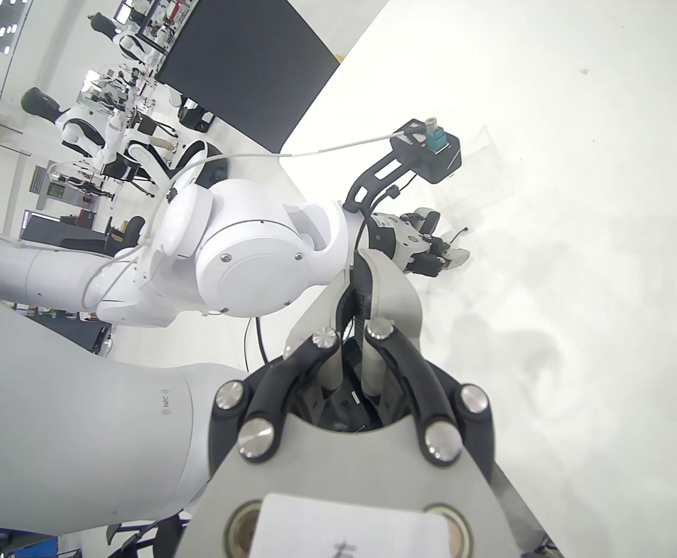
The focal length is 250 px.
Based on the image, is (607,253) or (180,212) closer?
(180,212)

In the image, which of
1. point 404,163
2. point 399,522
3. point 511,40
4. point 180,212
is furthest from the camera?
point 511,40

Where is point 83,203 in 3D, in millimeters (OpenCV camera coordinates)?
(-4420, -1039, 3802)

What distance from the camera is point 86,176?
3563 mm

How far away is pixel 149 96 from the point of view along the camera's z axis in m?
3.350

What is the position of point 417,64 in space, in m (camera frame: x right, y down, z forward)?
(0.125, -0.384, 0.473)

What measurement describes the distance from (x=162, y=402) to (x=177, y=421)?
1.36 inches

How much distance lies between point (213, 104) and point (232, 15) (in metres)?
0.411

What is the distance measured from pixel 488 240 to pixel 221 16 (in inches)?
62.88

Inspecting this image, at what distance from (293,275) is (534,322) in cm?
26.8

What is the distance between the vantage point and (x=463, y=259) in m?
0.319

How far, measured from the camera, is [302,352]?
0.260 ft

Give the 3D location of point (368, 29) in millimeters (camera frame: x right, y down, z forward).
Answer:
(40, -576, 594)

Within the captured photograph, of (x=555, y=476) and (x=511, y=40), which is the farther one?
(x=511, y=40)

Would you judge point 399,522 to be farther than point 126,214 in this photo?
No

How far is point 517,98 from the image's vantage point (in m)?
0.349

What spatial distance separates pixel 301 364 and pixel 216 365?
1.589 ft

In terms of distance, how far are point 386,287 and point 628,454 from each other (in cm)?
30.6

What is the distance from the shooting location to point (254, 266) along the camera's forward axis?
15.6 cm

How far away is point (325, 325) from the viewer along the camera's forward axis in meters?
0.091

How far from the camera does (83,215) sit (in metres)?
3.801

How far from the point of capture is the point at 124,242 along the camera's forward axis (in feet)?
8.538

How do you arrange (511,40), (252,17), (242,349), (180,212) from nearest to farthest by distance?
(180,212) → (511,40) → (252,17) → (242,349)
